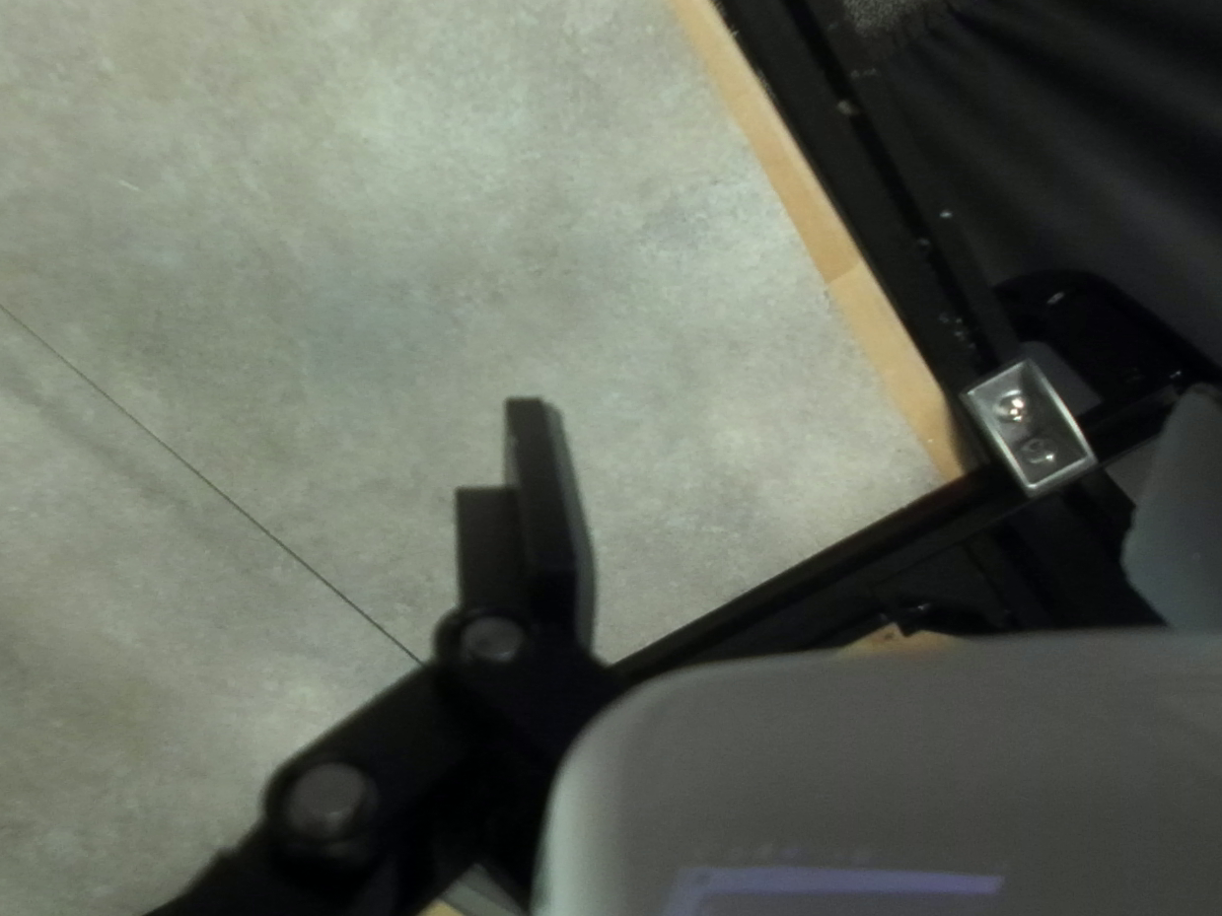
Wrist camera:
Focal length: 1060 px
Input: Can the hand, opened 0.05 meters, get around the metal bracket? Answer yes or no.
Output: yes
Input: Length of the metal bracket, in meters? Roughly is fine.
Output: 0.03
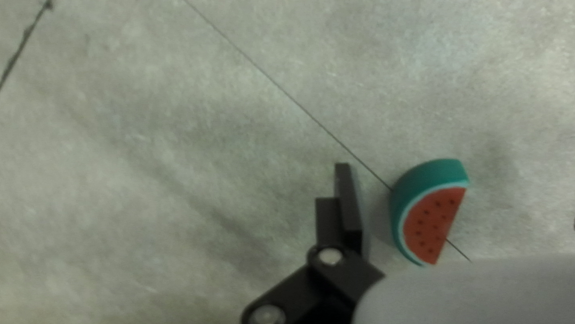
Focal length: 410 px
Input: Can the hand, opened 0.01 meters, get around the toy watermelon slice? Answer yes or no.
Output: no
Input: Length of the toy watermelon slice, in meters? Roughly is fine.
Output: 0.05
